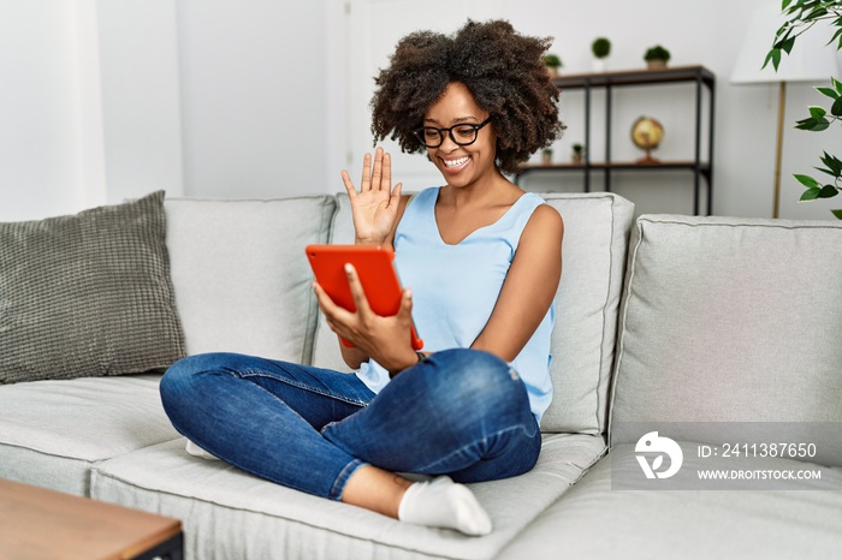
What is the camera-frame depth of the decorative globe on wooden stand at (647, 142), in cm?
410.9
